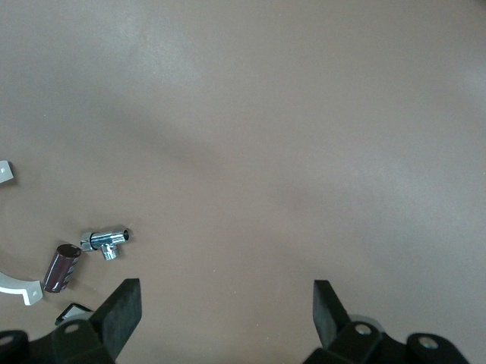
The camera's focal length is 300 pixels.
The lateral correction needed for the dark cylinder at [66, 255] is to the left.
Relative to the end effector, the small chrome fitting at [107, 240] falls on the left.
The camera is separated from the small chrome fitting at [107, 240] by 38.1 cm.
Only counting the approach direction, the dark cylinder at [66, 255] is forward of the fingertip plane by 21.7 cm.
